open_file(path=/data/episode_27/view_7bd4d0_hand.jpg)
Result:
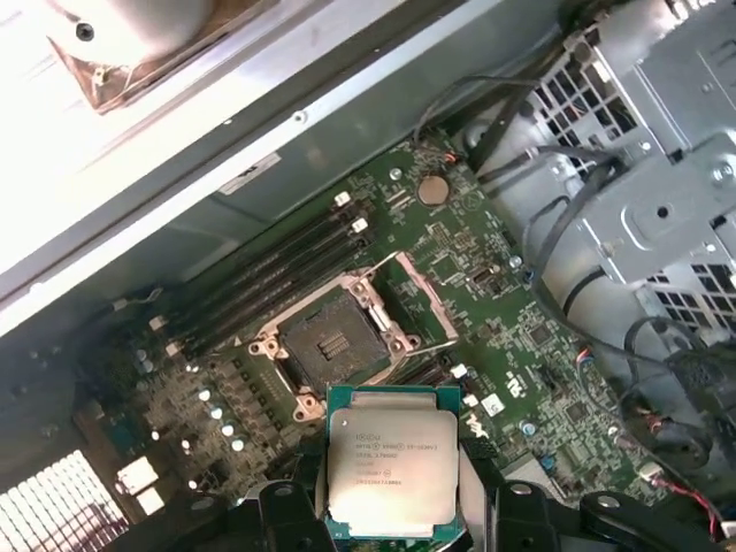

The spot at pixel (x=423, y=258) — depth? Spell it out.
Twelve inches.
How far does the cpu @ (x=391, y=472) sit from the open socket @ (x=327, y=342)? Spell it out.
Seven inches.
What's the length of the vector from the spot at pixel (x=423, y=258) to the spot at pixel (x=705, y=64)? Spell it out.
Seven inches.
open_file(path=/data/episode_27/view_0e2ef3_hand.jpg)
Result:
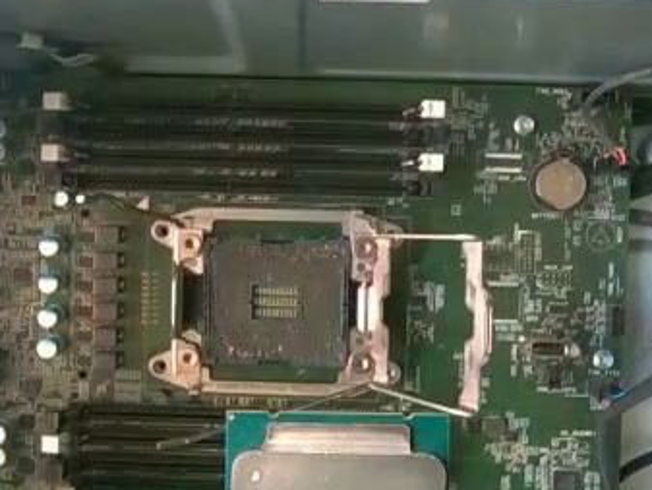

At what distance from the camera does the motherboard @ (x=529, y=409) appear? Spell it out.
Thirteen inches.
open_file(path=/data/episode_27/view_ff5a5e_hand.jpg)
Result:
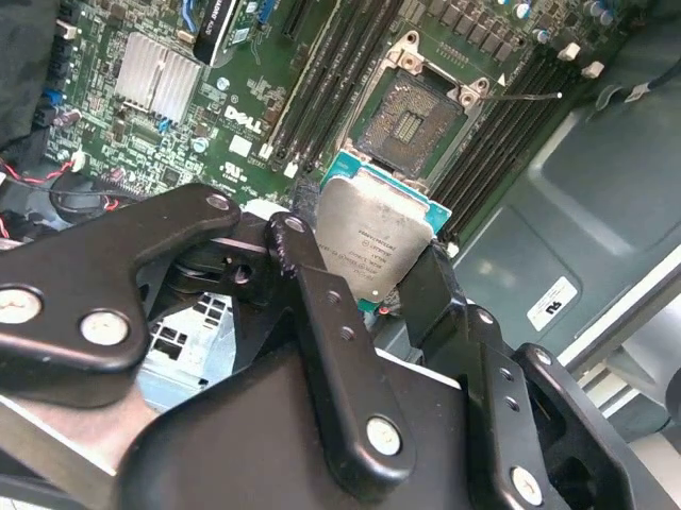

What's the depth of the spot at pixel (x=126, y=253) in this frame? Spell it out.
Three inches.
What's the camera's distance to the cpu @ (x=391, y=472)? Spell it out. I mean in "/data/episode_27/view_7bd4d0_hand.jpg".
Six inches.
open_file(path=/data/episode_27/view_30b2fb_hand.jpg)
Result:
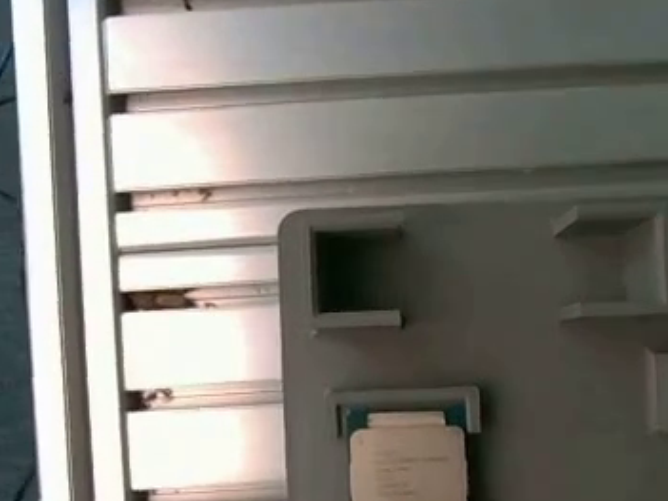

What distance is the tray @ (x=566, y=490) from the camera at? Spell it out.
Eleven inches.
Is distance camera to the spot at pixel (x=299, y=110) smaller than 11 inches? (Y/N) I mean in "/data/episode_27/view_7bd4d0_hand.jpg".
Y.
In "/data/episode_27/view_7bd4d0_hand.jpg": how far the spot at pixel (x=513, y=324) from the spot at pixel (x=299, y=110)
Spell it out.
Eight inches.
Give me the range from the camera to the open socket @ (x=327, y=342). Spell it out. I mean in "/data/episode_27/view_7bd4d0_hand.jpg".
Twelve inches.
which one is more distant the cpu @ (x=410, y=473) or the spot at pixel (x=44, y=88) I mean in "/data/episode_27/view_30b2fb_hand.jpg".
The spot at pixel (x=44, y=88).
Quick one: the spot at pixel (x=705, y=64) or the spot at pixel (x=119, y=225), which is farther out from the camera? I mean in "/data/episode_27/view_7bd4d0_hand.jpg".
The spot at pixel (x=705, y=64).
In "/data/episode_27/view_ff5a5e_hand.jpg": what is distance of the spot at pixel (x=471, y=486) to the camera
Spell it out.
Three inches.
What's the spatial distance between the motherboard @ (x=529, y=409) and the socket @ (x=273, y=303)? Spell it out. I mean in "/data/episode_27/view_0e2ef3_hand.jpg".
Five inches.
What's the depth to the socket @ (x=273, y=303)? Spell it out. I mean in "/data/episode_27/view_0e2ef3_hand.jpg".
Twelve inches.
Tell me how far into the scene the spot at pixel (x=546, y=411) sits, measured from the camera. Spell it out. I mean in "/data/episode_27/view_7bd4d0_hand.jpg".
Twelve inches.
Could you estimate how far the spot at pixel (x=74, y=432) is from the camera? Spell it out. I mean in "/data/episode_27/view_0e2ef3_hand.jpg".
Twelve inches.
